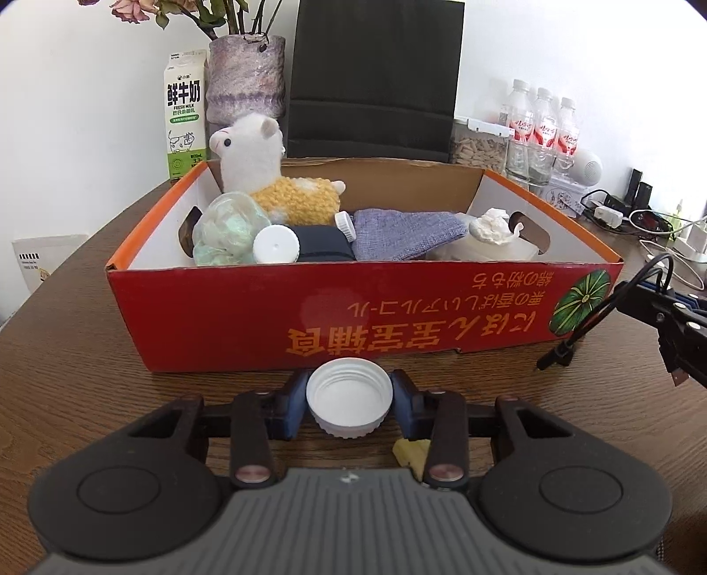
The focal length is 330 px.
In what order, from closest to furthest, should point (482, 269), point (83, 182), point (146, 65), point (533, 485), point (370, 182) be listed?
point (533, 485) → point (482, 269) → point (370, 182) → point (146, 65) → point (83, 182)

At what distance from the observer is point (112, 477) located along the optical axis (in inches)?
1.83

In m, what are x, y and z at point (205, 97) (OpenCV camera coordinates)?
(-0.240, -0.328, 0.436)

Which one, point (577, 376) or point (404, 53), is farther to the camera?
point (404, 53)

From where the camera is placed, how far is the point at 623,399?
16.6cm

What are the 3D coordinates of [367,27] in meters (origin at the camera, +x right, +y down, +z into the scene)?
(0.025, -0.399, 0.372)

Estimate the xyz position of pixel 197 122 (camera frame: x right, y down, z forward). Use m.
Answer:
(-0.257, -0.291, 0.454)

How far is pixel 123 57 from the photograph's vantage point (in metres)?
0.420

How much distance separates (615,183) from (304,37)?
766mm

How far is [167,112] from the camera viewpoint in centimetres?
42.7

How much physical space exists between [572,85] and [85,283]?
0.868 m

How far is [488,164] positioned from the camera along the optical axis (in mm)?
490

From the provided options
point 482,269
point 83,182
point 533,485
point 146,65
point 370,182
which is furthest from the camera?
point 83,182

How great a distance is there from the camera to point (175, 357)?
6.26 inches

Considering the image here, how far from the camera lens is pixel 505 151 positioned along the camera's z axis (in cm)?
47.3

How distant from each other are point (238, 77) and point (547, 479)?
0.537 meters

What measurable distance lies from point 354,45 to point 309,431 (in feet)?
1.635

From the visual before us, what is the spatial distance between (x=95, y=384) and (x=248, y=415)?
14.6cm

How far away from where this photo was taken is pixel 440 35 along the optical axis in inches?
14.36

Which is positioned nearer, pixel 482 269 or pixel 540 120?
pixel 482 269

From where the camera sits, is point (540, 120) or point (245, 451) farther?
point (540, 120)

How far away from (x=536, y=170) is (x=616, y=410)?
422mm

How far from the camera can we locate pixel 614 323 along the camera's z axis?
0.239 m
